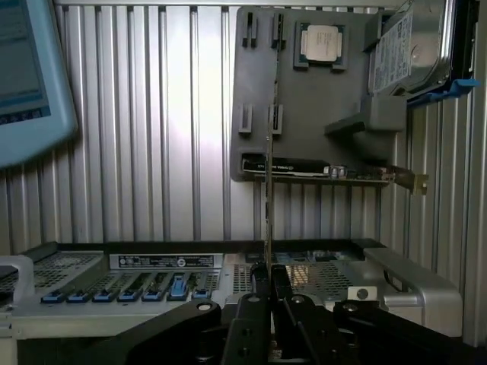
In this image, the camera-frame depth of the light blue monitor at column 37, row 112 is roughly 34 cm.
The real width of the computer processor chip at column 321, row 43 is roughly 5 cm.
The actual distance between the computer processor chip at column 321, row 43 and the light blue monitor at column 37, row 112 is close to 34 cm.
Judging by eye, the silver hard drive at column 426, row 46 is 25 cm from the camera.
